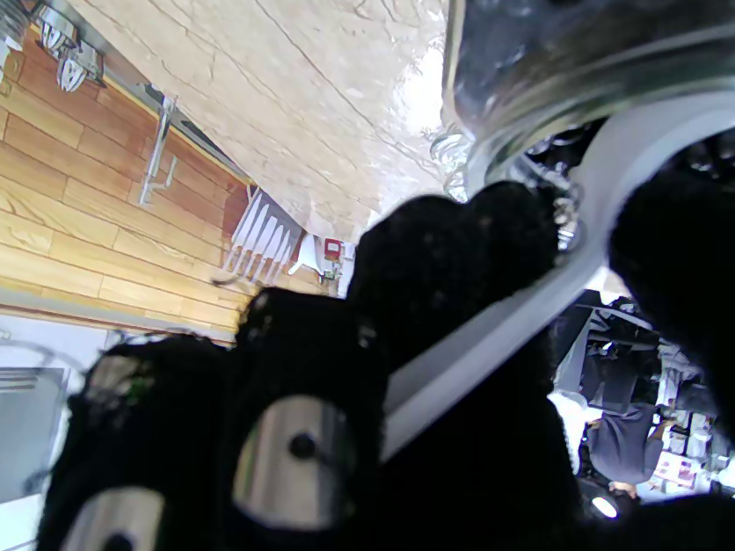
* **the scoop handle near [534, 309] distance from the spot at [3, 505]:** 21.3 in
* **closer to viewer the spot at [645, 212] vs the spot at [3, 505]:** the spot at [645, 212]
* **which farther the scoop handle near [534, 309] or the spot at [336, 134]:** the spot at [336, 134]
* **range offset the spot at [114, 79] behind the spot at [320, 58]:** 8.6 in
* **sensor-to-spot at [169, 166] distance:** 23.5 in
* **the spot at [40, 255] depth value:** 17.2 in
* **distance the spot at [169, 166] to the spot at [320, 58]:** 15.2 in
